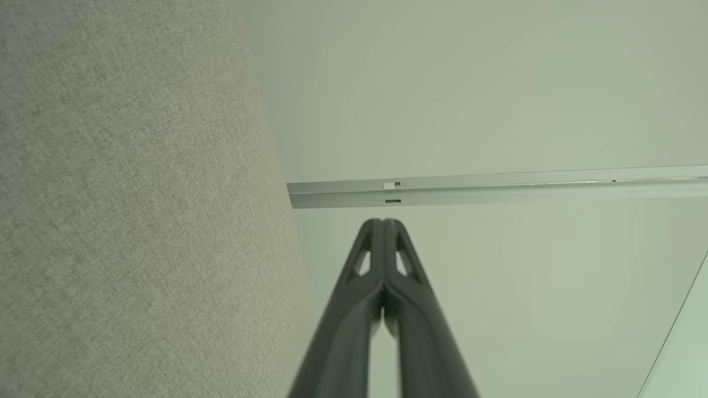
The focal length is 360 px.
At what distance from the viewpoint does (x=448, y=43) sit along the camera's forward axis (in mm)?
611

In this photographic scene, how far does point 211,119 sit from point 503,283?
2.656 ft

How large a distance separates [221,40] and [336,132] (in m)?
0.434

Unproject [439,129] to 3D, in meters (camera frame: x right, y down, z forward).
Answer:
(0.169, -0.137, 0.691)

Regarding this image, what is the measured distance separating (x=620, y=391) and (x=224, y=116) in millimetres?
1283

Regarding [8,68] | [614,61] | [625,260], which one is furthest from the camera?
[625,260]

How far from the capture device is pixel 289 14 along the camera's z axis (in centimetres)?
61.8

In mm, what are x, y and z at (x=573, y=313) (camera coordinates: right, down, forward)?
(565, 295, 861)

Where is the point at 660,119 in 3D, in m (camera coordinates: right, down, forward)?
(0.562, -0.148, 0.610)

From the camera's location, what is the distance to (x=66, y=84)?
0.155 meters

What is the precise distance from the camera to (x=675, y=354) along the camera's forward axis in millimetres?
856

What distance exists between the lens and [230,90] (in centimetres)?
30.0

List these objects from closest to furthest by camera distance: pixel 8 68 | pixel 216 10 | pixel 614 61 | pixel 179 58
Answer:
pixel 8 68 < pixel 179 58 < pixel 216 10 < pixel 614 61

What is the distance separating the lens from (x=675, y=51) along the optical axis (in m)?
0.552

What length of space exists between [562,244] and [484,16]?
20.43 inches

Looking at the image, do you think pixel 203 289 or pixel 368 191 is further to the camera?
pixel 368 191

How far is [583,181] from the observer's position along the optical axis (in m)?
0.690

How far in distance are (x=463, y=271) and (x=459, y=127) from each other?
0.371 m

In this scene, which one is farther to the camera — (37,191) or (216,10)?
(216,10)

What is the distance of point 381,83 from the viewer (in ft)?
2.164

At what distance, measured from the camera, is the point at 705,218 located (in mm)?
683

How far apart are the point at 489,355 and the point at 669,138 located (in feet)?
2.322

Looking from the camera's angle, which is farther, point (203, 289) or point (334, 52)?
point (334, 52)
